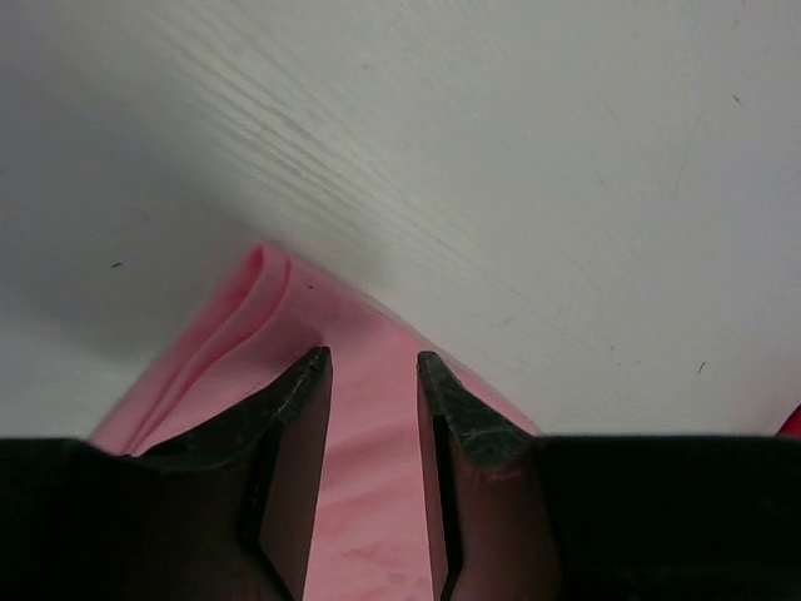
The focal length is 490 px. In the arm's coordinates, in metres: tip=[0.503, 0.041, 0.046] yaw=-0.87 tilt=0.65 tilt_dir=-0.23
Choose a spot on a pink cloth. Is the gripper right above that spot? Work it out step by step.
Pink cloth: at (277, 309)
Going straight down, the gripper lands at: (341, 327)
Gap right in the image ~ -0.021 m
Gap up in the image ~ 0.014 m
Image right, in the arm's axes = (cos(yaw), sin(yaw)) = (cos(-0.87), sin(-0.87)) = (0.645, -0.764)
Image up, in the arm's axes = (-sin(yaw), cos(yaw)) = (0.764, 0.645)
Move = gap right * image right + gap up * image up = -0.021 * (0.645, -0.764) + 0.014 * (0.764, 0.645) = (-0.003, 0.025) m
Goal = tip + move = (0.503, 0.041) + (-0.003, 0.025) = (0.500, 0.066) m
Distance to move = sqrt((-0.003)**2 + 0.025**2) = 0.025 m
Lined up (within 0.02 m)? 0.025 >= 0.02, so no
